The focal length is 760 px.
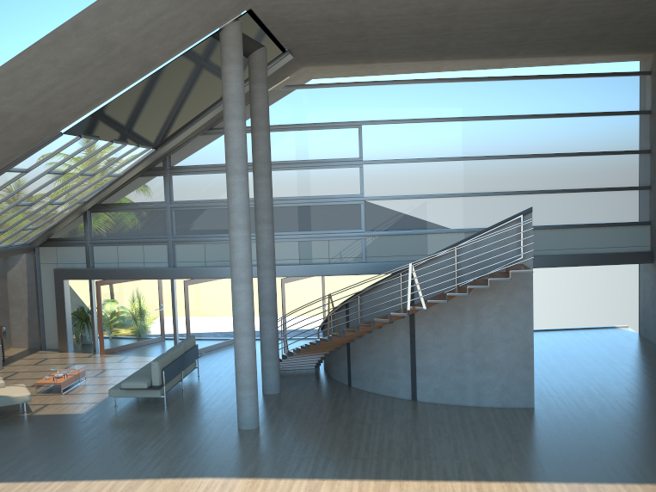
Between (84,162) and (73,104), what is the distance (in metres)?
3.65

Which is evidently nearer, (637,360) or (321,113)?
(637,360)

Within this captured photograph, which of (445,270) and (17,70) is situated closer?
(17,70)

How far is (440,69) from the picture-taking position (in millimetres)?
20010

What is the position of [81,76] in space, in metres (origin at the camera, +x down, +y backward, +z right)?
(-2.51, -11.26, -3.67)

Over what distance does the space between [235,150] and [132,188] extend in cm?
786

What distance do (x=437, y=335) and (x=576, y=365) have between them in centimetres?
465

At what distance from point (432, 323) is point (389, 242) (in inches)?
200

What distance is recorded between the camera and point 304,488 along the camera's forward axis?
1040 centimetres

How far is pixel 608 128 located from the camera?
19.3 meters

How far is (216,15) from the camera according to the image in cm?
1201

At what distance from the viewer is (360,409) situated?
46.3 ft

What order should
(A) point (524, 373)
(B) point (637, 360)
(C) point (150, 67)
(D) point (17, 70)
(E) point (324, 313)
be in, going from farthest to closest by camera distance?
(E) point (324, 313), (B) point (637, 360), (A) point (524, 373), (C) point (150, 67), (D) point (17, 70)

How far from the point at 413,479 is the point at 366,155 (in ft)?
32.9

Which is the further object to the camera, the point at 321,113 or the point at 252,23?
the point at 321,113

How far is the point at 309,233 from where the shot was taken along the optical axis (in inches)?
754

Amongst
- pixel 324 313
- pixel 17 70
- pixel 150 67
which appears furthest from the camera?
pixel 324 313

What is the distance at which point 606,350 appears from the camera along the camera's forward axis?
1859 cm

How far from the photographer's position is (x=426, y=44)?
54.2ft

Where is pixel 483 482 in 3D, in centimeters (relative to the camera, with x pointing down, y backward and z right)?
(324, -1043, 212)

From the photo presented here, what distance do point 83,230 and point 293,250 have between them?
5.81 meters

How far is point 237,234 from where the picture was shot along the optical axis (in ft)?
42.3

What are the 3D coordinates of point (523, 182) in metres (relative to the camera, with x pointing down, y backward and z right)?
(-1.57, -19.21, 4.85)
